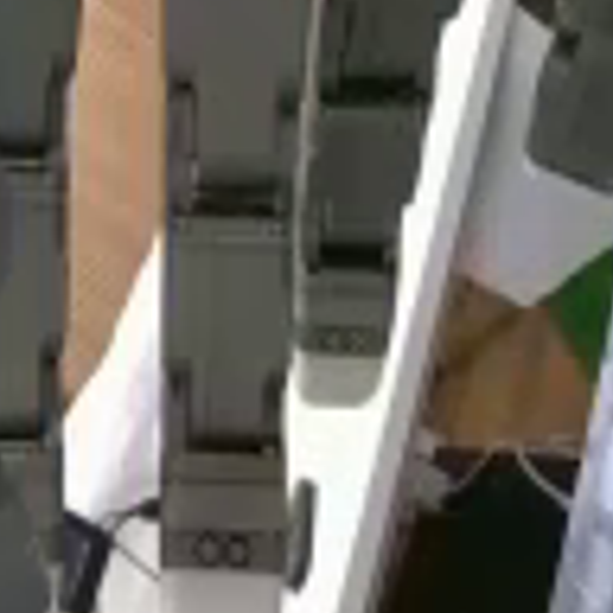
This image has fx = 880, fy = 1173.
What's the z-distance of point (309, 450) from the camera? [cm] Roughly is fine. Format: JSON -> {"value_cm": 66}
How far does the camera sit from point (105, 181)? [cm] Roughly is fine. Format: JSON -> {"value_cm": 245}
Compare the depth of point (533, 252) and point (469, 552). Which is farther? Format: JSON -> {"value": "point (469, 552)"}
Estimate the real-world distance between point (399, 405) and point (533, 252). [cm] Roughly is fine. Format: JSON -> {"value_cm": 17}
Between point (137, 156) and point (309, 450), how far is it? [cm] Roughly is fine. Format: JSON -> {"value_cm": 194}
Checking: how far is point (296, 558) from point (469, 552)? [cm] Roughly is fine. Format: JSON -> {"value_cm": 35}
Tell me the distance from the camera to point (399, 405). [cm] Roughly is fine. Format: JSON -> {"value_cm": 57}
